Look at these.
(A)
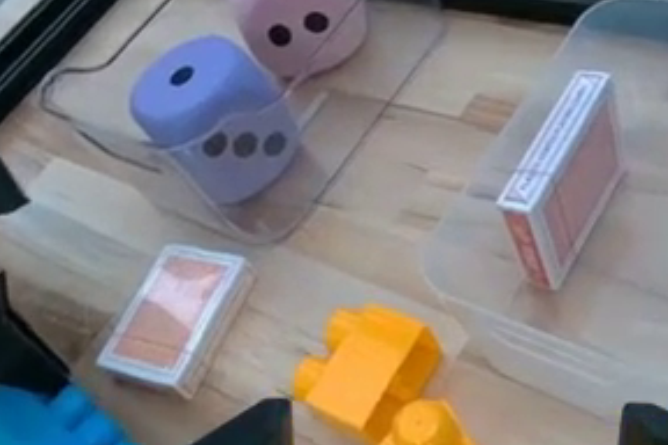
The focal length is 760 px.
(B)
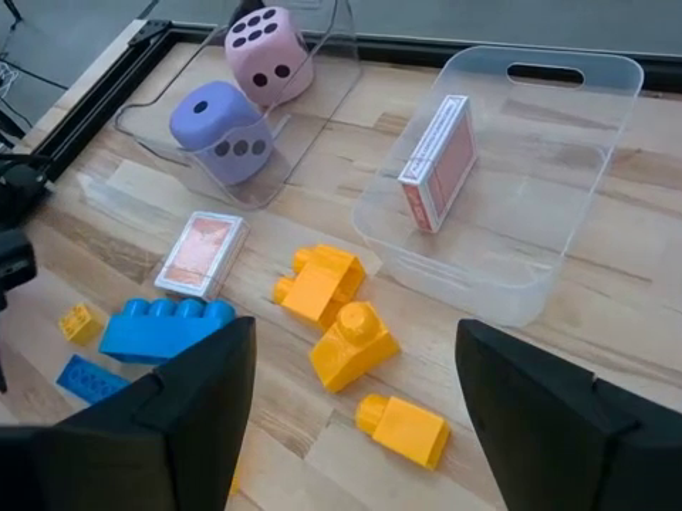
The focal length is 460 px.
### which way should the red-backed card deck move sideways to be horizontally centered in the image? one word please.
right

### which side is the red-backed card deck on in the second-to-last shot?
right

